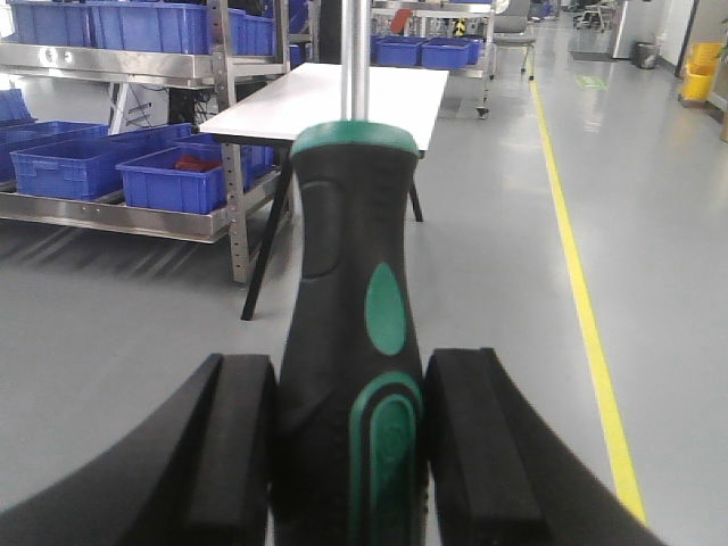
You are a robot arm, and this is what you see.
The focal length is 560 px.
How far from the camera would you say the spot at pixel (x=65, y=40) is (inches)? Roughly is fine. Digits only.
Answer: 77
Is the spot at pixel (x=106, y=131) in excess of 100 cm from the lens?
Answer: yep
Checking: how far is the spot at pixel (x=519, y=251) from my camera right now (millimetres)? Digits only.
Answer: 2460
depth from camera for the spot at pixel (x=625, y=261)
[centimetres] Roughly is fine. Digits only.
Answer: 242
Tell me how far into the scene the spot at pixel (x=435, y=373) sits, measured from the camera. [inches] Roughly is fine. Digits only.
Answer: 4
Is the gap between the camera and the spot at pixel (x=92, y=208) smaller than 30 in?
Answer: nope
